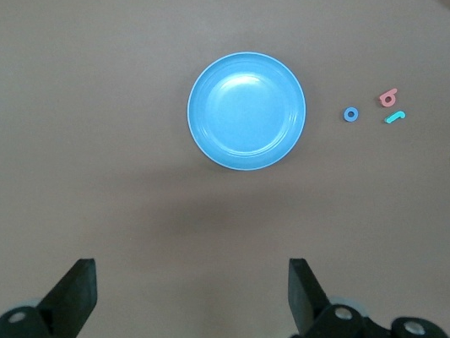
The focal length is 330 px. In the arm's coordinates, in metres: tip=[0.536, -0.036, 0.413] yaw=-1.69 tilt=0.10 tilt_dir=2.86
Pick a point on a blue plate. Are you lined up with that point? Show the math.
Blue plate: pixel (246, 109)
Going straight down, the gripper lands at: (211, 133)
Error right in the image ≈ 0.060 m
Error up in the image ≈ 0.040 m
Image right, in the arm's axes = (cos(yaw), sin(yaw)) = (cos(-1.69), sin(-1.69)) = (-0.119, -0.993)
Image up, in the arm's axes = (-sin(yaw), cos(yaw)) = (0.993, -0.119)
Move = error right · image right + error up · image up = 0.060 · (-0.119, -0.993) + 0.040 · (0.993, -0.119) = (0.033, -0.064) m
Goal = tip + move = (0.536, -0.036) + (0.033, -0.064) = (0.569, -0.100) m
Distance to move = √(0.033² + (-0.064)²) = 0.072 m
Lined up (within 0.02 m)? 0.072 ≥ 0.02, so no
